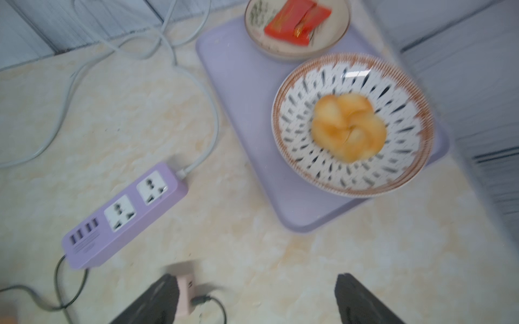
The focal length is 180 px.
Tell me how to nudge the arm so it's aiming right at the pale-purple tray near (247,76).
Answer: 1.8cm left and 7.9cm up
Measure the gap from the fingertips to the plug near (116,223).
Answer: 21.8cm
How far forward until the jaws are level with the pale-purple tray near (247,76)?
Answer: 27.6cm
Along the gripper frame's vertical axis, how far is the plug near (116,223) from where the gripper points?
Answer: 7.1cm down
